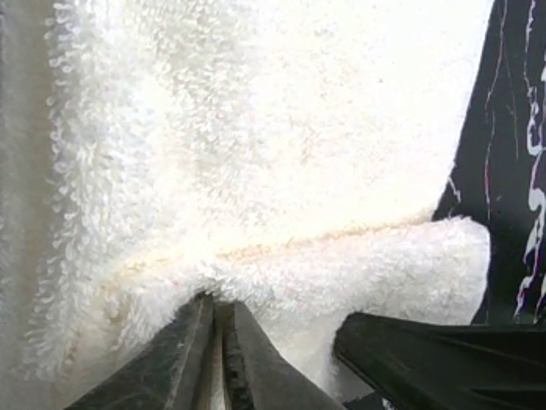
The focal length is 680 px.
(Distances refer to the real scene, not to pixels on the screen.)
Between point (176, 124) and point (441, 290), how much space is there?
0.371ft

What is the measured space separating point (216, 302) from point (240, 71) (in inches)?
1.86

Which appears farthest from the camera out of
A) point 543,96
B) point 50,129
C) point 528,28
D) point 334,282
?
point 543,96

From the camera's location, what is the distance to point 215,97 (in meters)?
0.126

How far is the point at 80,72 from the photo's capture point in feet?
0.339

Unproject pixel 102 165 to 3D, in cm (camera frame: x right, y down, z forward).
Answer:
(-2.8, -0.7, 11.1)

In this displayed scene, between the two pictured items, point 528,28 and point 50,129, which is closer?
point 50,129

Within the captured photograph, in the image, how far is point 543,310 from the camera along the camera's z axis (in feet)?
1.400

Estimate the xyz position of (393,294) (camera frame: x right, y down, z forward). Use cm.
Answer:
(3.2, 2.5, 18.6)

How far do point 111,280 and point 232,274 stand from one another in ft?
0.094

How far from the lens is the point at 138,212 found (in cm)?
12.0

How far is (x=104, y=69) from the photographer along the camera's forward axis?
10.6 cm

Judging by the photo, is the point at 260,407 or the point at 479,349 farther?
the point at 479,349

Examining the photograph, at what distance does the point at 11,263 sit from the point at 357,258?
0.089 meters

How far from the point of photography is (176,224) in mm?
129

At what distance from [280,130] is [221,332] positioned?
0.044 m

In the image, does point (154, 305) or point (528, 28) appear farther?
point (528, 28)

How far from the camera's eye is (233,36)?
0.123 metres

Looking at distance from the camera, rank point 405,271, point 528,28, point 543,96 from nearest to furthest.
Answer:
point 405,271
point 528,28
point 543,96

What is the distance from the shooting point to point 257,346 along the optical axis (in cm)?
11.1

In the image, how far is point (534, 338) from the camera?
193 mm

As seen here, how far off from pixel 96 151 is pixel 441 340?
0.122 m

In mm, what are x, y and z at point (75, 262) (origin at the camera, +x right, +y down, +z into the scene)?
(-34, 10, 114)
